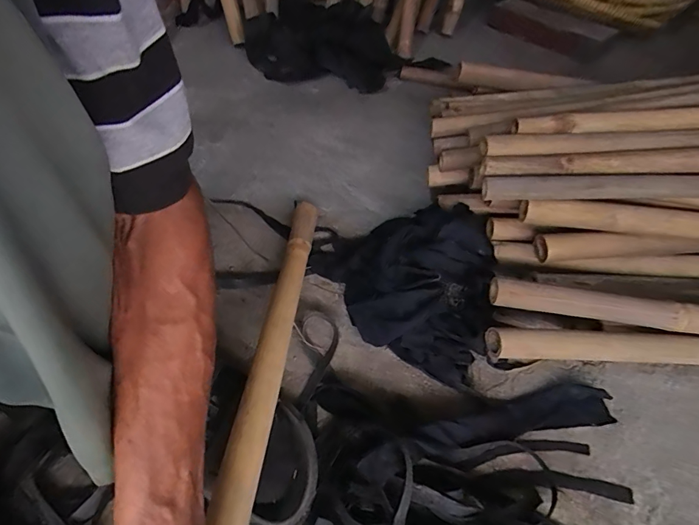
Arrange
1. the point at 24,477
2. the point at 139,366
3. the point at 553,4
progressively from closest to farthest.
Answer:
the point at 139,366 < the point at 24,477 < the point at 553,4

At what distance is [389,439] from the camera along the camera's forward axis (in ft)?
1.293

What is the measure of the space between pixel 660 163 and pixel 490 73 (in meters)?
0.326

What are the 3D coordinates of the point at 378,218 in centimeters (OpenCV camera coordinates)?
(4.4, -7.0, 66.2)

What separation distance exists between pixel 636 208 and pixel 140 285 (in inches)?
22.02

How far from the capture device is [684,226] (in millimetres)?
523

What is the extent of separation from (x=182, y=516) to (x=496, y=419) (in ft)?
1.162

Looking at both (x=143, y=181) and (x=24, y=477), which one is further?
(x=24, y=477)

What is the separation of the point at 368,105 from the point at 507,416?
0.716 m

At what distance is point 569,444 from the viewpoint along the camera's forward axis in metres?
0.478

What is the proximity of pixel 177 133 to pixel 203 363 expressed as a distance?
152 mm

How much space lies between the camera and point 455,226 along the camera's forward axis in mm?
530

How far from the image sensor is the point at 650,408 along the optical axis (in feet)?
1.679

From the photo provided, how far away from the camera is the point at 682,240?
0.534 meters

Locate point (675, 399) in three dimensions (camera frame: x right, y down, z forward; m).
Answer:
(0.382, 0.163, 0.523)

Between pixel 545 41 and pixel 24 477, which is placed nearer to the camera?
pixel 24 477

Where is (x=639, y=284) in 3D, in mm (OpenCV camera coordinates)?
(373, 28, 569)

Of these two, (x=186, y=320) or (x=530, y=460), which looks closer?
(x=186, y=320)

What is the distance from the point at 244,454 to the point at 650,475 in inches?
16.84

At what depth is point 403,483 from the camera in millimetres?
381

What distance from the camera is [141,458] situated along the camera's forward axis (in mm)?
235

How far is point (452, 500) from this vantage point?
37.5 cm

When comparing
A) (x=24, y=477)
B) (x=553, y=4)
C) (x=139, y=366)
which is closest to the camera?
(x=139, y=366)
